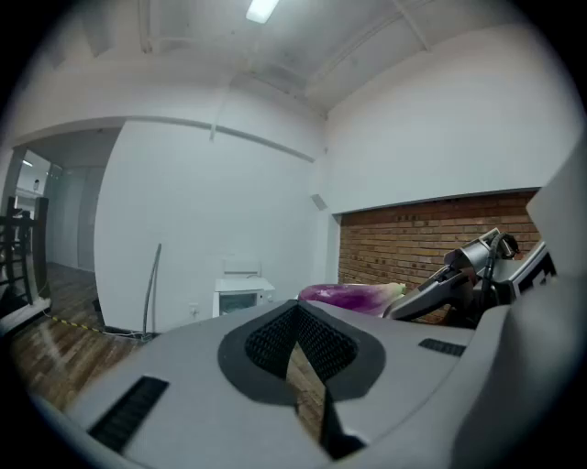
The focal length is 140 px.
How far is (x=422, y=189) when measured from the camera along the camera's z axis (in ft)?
2.707

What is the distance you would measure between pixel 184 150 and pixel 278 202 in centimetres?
106.0

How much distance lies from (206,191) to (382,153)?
1.669 m

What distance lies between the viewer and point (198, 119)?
931mm

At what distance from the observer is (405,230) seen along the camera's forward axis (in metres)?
1.041

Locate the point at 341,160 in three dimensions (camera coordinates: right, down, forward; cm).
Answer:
(55.6, -88.7, 152.4)

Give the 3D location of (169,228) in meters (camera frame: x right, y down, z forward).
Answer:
(-1.062, -0.041, 0.923)

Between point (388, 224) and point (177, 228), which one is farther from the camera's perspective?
point (388, 224)

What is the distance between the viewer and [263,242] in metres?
1.363

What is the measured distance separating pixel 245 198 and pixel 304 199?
27.05 inches

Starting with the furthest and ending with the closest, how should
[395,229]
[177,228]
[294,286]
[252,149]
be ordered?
1. [294,286]
2. [252,149]
3. [395,229]
4. [177,228]

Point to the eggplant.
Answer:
(353, 295)

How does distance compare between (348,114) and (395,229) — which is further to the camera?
(348,114)

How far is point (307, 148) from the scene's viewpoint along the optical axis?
1586 millimetres

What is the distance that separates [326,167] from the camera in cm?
163.4

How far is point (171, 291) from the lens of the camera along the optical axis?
91.0cm

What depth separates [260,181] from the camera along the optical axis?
1340mm

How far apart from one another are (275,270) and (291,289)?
0.316 meters
